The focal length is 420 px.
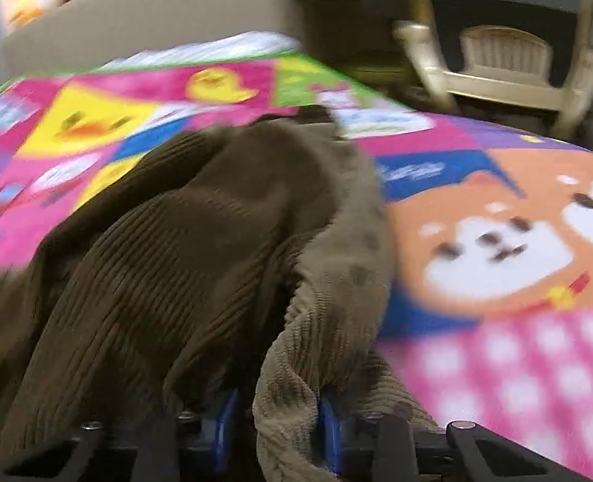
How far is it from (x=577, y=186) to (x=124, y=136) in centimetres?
52.3

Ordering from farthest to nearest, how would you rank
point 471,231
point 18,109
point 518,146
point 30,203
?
point 18,109
point 30,203
point 518,146
point 471,231

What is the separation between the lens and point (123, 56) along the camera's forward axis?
1344 mm

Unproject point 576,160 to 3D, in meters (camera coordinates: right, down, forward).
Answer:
(0.254, -0.083, 0.313)

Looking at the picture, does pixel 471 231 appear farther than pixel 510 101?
No

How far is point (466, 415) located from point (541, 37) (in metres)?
0.896

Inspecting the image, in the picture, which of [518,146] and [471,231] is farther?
[518,146]

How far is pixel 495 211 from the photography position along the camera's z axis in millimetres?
258

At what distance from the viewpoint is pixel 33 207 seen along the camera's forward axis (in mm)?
386

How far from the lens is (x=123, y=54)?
1.339 metres

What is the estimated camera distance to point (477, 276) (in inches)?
8.29

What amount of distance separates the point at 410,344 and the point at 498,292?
0.061 meters

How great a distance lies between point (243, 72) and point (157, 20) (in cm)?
72.7

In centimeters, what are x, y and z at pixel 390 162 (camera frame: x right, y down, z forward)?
(7.5, -6.4, 32.6)

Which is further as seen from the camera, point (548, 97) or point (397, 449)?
point (548, 97)

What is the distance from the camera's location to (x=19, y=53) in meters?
1.452

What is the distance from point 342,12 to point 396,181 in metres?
1.241

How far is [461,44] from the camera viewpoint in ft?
2.611

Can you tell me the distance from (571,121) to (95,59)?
5.142 ft

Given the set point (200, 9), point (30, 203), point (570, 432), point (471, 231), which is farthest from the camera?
point (200, 9)

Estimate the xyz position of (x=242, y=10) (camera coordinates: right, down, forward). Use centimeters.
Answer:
(-15.6, -72.9, 115.8)

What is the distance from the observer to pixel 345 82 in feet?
2.682

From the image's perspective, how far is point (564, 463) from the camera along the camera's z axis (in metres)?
0.120
